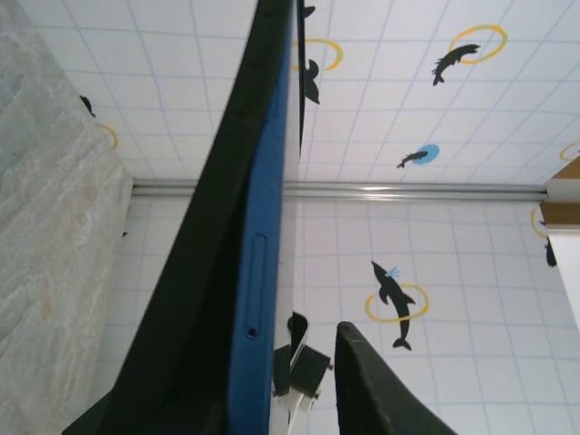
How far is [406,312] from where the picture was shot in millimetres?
735

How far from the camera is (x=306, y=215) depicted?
0.814 m

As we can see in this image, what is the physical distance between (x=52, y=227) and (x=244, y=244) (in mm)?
508

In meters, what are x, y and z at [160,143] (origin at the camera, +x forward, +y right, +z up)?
(0.686, -0.248, 0.142)

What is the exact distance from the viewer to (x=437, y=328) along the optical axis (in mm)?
724

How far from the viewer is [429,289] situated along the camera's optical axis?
2.483 feet

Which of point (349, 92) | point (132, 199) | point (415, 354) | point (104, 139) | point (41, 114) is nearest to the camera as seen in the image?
point (41, 114)

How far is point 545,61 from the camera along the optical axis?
526 millimetres

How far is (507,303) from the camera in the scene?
0.752 m

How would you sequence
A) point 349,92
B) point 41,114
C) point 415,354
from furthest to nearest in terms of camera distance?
1. point 415,354
2. point 349,92
3. point 41,114

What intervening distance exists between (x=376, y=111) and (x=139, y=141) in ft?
1.452

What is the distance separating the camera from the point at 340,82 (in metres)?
0.557

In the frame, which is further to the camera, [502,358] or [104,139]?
[502,358]

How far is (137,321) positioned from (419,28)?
0.696 m

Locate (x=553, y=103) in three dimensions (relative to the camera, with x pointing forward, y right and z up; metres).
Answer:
(0.604, 0.448, 0.194)

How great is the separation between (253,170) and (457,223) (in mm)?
845

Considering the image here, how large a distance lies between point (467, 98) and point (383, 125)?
141 millimetres

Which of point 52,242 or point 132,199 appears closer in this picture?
point 52,242

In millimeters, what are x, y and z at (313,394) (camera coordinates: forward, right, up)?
(187, 12, -93)

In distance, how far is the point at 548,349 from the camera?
0.716 m

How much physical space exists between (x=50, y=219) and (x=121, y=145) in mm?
260

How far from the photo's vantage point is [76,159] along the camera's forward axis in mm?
530
